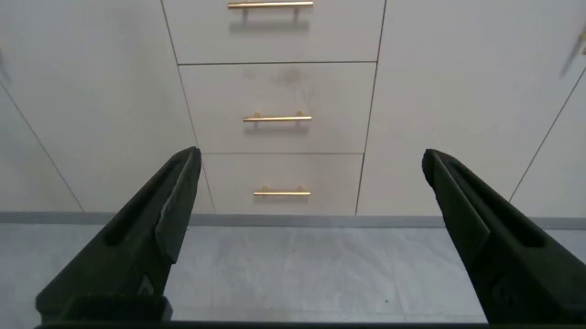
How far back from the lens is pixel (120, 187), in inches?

~34.1 inches

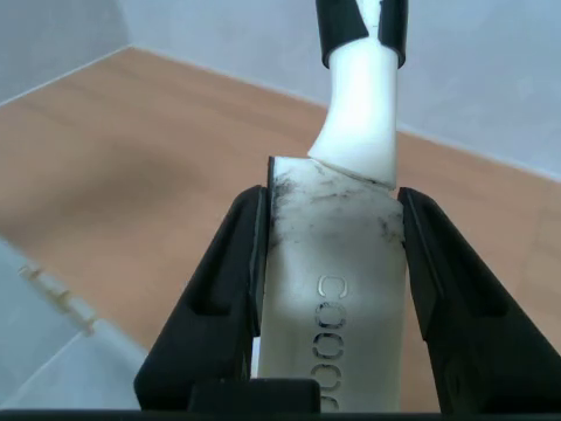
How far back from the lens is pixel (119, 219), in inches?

~26.4 inches

